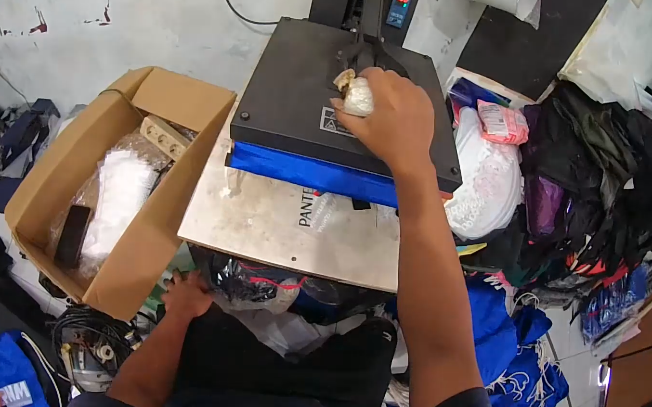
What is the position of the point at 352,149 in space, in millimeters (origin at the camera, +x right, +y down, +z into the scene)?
(40, -81, 444)

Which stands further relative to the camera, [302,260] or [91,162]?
[91,162]

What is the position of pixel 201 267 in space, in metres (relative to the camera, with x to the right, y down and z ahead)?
(-0.291, 0.156, 0.653)

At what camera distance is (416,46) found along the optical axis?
34.30 inches

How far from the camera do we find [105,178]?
63.6 centimetres

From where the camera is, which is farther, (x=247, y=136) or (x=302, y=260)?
(x=302, y=260)

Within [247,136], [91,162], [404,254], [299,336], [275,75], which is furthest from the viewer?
[299,336]

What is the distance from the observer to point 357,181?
1.520 ft

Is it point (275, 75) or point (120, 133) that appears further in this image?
point (120, 133)

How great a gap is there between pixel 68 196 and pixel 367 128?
766mm

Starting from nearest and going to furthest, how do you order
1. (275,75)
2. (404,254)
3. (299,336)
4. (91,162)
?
(404,254), (275,75), (91,162), (299,336)

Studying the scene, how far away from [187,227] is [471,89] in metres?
0.950

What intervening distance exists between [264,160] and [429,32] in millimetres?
761

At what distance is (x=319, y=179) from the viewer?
45.8cm

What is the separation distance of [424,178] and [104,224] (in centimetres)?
71.9

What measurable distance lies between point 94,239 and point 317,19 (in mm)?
805

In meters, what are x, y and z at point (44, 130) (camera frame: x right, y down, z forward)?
(-1.828, -0.468, 1.242)

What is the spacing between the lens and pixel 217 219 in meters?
0.527

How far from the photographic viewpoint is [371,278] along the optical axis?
0.549 m

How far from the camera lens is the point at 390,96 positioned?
31.7 cm

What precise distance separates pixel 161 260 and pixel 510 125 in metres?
1.049

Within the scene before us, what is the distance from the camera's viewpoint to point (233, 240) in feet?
1.694

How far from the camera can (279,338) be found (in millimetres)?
1005
